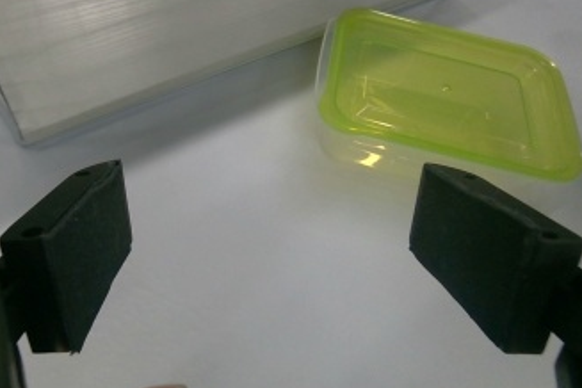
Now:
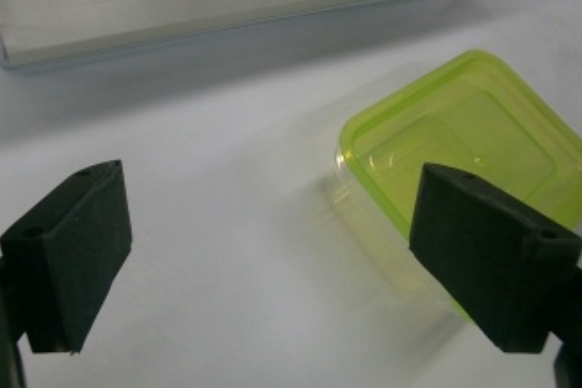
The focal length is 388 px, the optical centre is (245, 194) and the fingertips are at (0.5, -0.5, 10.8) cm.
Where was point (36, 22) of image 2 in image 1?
[44, 103]
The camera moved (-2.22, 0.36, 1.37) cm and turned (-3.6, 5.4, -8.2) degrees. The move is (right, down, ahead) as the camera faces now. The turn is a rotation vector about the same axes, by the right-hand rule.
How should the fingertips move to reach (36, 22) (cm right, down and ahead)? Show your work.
Same point in image 1: (44, 103)
Lens distortion: small
Corrected for the turn = (44, 103) rotated by (3.6, -5.4, 8.2) degrees = (9, 38)
Disparity in x = 9 - 36 = -27 px
Pixels from centre = 9 - 245 = -236 px
Depth = (focal length * move right - pixels from centre * move ahead) / disparity = (388 * (-2.22) - (-236) * 1.37) / (-27) = (-861.36 - (-323.32)) / (-27) = -538.04 / (-27) = 19.9 cm
Right of the camera ~ -10.9 cm
Down from the camera ~ -8.9 cm
Offset = (right, down, depth) - fingertips = (-10.9, -8.9, 19.9) - (0.5, -0.5, 10.8) = (-11.4, -8.4, 9.1) cm
Between the fingers? no
